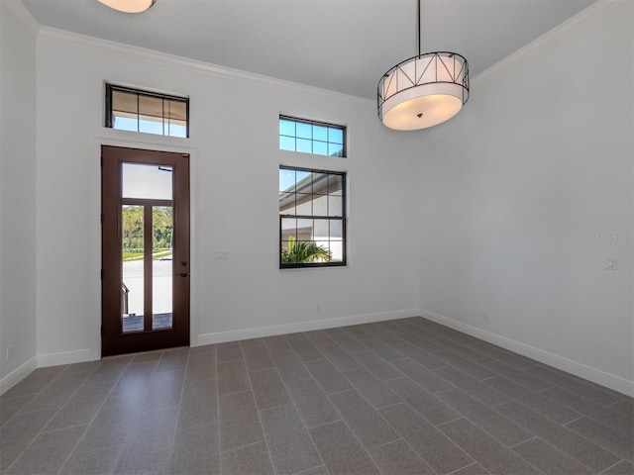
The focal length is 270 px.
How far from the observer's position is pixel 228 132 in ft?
11.7

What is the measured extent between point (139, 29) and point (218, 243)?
8.02 feet

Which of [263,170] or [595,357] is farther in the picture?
[263,170]

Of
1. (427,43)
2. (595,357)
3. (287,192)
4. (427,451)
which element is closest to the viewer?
(427,451)

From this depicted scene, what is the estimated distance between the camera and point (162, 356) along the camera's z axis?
3.14 meters

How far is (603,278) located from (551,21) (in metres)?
2.59

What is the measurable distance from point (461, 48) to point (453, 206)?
78.5 inches

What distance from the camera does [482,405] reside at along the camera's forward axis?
2242 millimetres

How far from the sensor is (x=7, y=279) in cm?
245

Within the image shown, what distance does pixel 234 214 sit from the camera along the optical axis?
360 centimetres

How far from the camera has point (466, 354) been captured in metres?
3.19

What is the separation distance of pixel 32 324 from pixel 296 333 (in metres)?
2.89

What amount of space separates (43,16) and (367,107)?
3.88 meters

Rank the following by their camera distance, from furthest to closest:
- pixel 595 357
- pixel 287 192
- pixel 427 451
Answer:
pixel 287 192 > pixel 595 357 > pixel 427 451

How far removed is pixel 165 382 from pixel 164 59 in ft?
11.9

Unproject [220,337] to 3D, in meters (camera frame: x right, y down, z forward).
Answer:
(-1.26, 1.31, 3.53)

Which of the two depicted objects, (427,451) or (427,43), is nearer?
(427,451)

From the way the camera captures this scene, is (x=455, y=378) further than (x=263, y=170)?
No

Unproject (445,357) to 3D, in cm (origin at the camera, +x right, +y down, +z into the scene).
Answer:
(147, 138, 312)

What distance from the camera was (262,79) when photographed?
371 centimetres

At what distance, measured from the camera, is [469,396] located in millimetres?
2365

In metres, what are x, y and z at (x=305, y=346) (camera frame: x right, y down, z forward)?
(-0.14, 1.39, 3.44)

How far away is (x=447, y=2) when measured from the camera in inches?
99.8
